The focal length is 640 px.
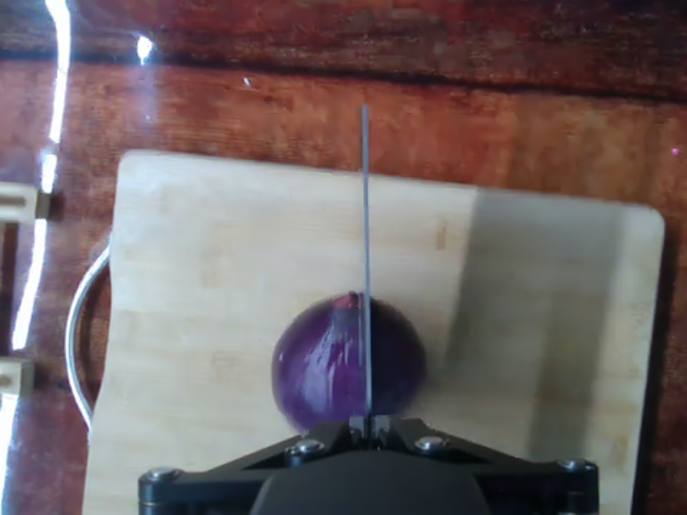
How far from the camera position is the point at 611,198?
398 millimetres

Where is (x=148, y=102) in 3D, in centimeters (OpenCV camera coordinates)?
(-12.6, -10.1, 42.7)

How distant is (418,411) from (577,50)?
0.25m

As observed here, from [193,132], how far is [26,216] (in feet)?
0.40

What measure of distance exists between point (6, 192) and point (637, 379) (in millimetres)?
416

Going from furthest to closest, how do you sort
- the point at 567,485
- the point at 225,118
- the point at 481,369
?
the point at 225,118 → the point at 481,369 → the point at 567,485

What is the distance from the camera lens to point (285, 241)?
1.320 feet

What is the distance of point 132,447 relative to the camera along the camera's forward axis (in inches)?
16.34

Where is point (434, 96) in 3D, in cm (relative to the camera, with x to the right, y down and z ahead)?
(5.8, -10.3, 40.9)

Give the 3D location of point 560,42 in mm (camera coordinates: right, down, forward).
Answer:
(137, -136, 400)

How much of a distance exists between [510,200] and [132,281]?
239mm

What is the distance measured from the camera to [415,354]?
33.1 centimetres

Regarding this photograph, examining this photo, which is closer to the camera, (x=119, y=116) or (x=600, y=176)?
(x=600, y=176)

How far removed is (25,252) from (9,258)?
0.44 inches

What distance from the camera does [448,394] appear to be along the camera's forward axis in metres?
0.39

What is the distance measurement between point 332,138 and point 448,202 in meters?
0.09

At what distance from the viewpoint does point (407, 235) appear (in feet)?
1.29

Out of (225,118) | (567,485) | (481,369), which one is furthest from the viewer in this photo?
(225,118)

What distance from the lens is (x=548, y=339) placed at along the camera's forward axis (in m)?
0.39

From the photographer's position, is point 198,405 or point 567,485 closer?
point 567,485

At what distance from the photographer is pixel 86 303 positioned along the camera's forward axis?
1.413 feet

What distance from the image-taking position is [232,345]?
1.334ft

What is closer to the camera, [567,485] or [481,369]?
[567,485]
